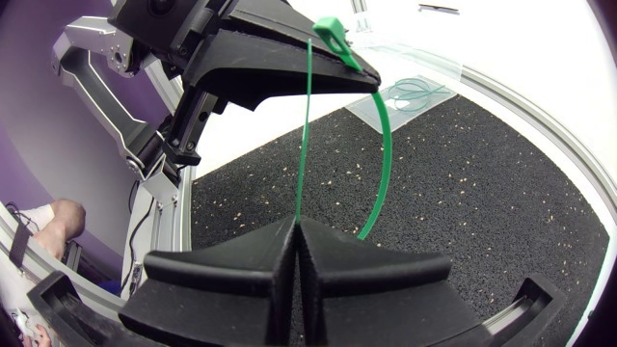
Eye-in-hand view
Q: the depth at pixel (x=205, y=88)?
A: The depth is 9.8 cm.
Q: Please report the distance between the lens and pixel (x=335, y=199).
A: About 29.2 cm.
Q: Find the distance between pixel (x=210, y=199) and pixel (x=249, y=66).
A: roughly 33.6 cm
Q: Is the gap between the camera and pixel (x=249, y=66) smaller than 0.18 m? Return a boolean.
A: true
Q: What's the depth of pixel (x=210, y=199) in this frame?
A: About 37.0 cm.
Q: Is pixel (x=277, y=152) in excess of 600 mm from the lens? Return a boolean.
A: false
